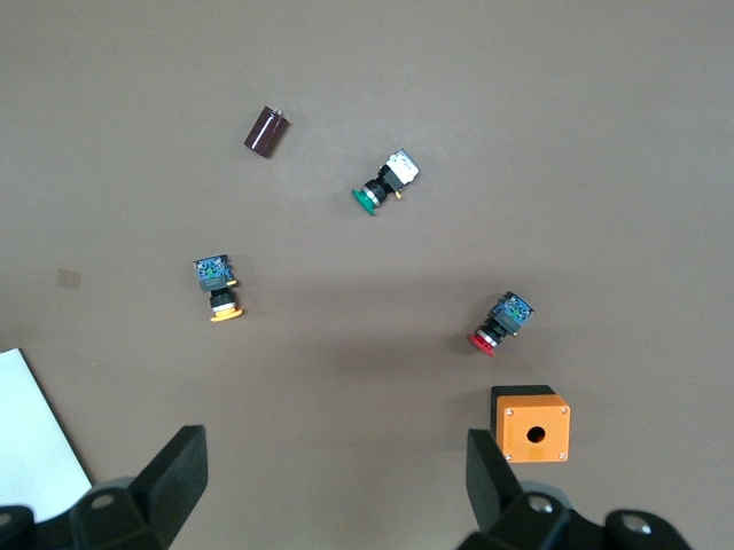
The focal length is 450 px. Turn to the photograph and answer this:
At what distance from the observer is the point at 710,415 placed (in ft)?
1.889

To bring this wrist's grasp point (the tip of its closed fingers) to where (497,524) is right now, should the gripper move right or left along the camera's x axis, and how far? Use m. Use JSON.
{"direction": "right", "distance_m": 0.040}

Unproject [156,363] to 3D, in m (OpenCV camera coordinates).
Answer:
(-0.282, 0.115, 0.583)

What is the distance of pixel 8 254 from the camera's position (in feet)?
1.849

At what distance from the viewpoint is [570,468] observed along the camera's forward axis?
1.941ft

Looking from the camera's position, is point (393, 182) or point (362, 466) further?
point (362, 466)

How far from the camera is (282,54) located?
0.517m

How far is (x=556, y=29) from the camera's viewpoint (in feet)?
1.662

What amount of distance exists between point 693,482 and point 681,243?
0.326 m

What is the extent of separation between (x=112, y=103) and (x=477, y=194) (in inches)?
17.88

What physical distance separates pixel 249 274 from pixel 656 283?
20.12 inches

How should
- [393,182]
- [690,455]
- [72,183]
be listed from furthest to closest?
1. [690,455]
2. [72,183]
3. [393,182]

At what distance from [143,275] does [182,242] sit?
6.9 cm

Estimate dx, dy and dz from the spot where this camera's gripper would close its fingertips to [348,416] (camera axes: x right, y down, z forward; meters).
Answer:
(-0.018, 0.126, 0.424)

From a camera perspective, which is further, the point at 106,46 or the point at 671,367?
the point at 671,367

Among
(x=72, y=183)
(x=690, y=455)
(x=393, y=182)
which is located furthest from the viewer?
(x=690, y=455)

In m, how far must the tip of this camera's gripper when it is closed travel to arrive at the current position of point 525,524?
0.080

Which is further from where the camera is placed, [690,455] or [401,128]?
[690,455]

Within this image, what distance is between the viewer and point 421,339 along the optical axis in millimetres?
569

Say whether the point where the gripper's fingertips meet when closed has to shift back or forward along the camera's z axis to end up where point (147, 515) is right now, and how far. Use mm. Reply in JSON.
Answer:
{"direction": "back", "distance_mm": 51}

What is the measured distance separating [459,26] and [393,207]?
220mm

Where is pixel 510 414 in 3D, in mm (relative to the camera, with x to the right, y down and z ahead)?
(164, 161, 516)

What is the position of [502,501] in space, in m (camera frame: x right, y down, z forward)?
(0.034, 0.058, 0.113)

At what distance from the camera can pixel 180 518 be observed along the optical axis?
0.421ft

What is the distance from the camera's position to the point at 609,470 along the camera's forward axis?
0.591 metres

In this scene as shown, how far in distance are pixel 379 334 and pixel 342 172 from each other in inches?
8.15

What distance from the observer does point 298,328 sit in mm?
571
